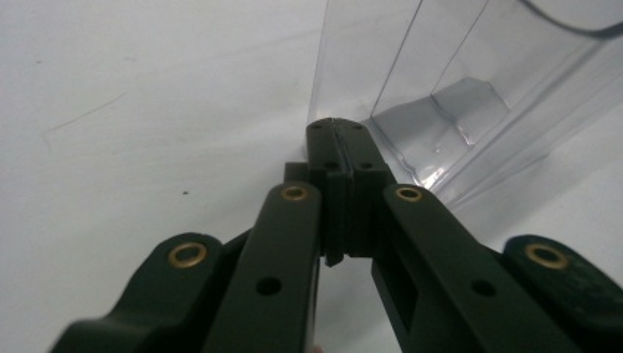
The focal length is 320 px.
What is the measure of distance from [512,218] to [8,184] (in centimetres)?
21.1

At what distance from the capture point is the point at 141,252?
0.117 metres

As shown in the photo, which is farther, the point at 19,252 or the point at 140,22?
the point at 140,22

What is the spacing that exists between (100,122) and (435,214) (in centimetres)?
14.3

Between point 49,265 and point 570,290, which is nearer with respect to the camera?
point 570,290

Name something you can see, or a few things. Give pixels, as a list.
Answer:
- organiser (456, 88)

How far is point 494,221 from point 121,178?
16.2 centimetres

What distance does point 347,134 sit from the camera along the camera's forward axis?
0.106 metres

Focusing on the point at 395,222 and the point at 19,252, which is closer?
the point at 395,222

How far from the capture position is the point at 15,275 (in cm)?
10.7

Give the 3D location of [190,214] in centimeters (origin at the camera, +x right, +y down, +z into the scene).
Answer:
(-4.8, 1.5, 12.6)

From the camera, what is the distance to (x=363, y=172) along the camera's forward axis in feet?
0.281

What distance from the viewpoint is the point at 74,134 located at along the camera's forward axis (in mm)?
136

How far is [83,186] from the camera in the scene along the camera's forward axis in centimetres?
12.5

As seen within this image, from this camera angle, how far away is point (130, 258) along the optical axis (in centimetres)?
11.5

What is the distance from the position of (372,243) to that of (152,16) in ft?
0.581

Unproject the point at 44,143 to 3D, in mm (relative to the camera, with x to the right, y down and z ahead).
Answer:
(-111, -14, 132)

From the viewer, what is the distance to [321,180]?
0.288 feet
